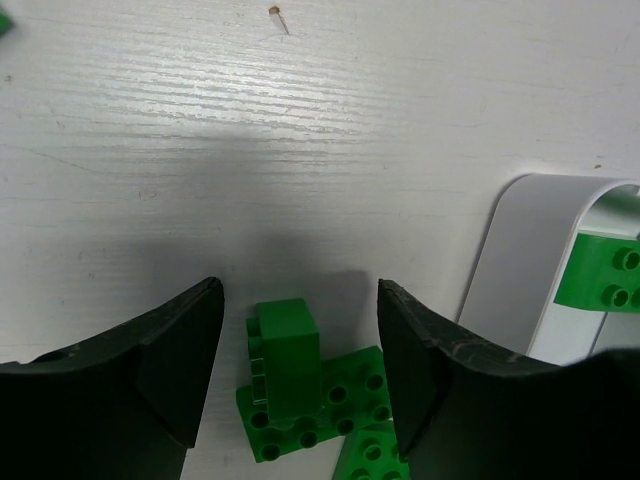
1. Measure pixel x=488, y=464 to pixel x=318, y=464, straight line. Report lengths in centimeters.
~14.0 cm
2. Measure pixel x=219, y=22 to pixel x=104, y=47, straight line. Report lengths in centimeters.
~3.8 cm
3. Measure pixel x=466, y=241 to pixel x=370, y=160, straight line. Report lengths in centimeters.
~5.6 cm
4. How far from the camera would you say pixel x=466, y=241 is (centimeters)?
That's 16.7 cm.
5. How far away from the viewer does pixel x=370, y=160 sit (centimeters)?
Roughly 15.1 cm from the viewpoint.
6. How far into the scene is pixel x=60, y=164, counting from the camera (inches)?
Looks like 5.1 in.
